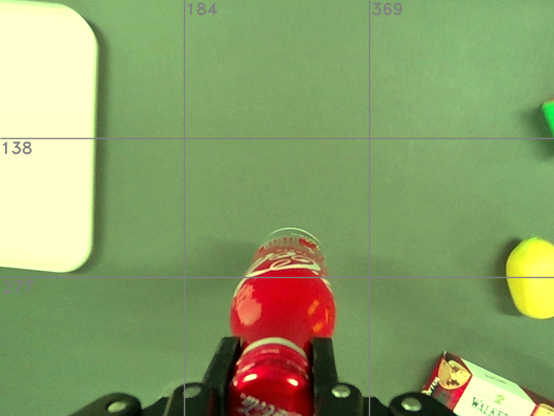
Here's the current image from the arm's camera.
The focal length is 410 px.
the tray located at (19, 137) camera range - 0.434 m
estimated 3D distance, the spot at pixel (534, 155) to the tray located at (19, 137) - 0.536 m
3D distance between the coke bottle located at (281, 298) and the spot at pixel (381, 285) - 0.281 m
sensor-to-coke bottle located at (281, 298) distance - 0.178 m
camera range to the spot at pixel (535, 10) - 0.395 m
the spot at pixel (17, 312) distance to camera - 0.458 m
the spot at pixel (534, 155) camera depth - 0.409 m
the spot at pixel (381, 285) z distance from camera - 0.432 m
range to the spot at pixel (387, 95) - 0.411 m
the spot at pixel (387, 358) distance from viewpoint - 0.441 m
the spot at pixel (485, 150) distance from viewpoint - 0.411 m
